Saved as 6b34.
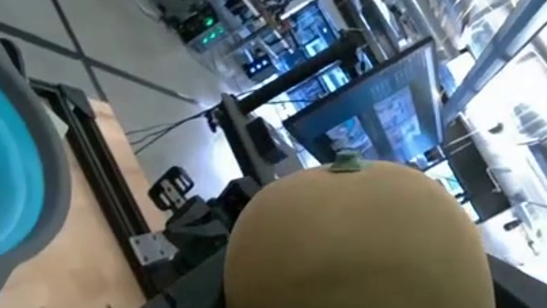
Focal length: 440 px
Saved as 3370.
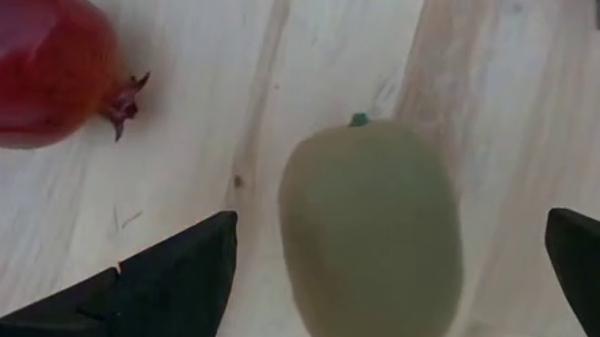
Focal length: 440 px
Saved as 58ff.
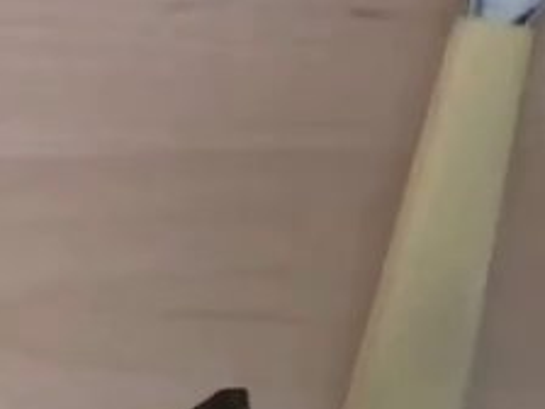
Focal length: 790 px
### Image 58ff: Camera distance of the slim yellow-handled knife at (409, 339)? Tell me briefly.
0.4 ft or so.

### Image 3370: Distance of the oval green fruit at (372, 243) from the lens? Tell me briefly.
Looks like 0.3 ft.

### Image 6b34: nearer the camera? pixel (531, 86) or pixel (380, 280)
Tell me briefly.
Going with pixel (380, 280).

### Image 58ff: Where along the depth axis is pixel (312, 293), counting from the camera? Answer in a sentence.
Its depth is about 0.4 ft.

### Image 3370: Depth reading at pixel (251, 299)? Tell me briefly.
About 0.5 ft from the camera.

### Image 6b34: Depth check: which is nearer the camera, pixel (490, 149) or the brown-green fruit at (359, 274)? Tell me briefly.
The brown-green fruit at (359, 274), I think.

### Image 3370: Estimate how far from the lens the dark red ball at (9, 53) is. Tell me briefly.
Estimated at 0.3 ft.

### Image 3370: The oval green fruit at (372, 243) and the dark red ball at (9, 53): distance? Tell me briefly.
Roughly 0.3 ft in a straight line.

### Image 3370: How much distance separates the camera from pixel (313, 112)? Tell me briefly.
0.5 ft, roughly.

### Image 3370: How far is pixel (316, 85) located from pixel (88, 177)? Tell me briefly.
Close to 0.3 ft.

